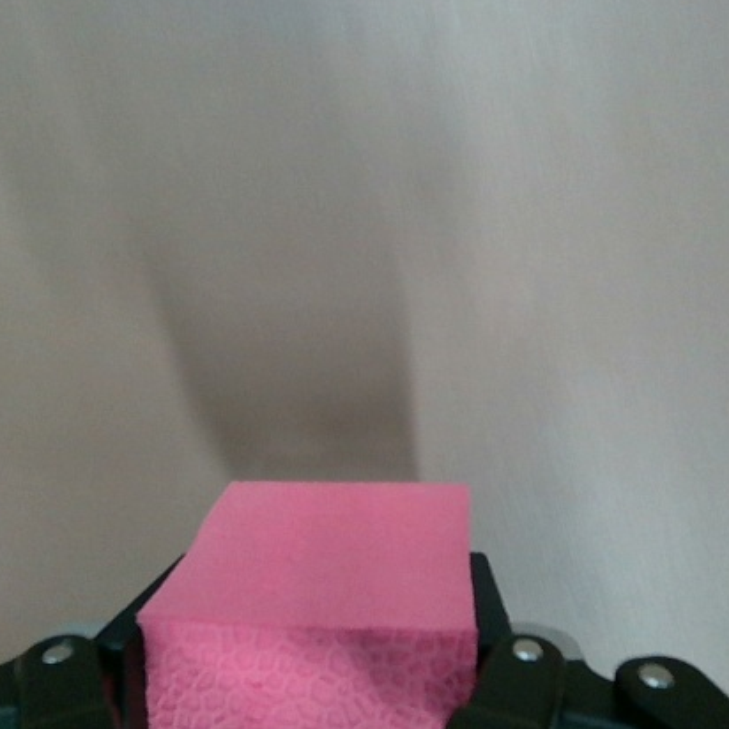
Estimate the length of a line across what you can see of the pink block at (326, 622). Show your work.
Actual span ≈ 5.9 cm
Opposite edges: (140, 622), (475, 622)
Apparent span = 475 - 140 = 335 px
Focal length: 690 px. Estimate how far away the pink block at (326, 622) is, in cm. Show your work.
Distance = focal length · actual span / apparent span = 690 · 5.9 / 335 = 12.2 cm
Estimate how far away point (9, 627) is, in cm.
25.9
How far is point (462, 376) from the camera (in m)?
0.222
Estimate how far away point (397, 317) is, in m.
0.220
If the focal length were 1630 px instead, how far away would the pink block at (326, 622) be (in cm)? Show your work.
Distance = focal length · actual span / apparent span = 1630 · 5.9 / 335 = 28.7 cm
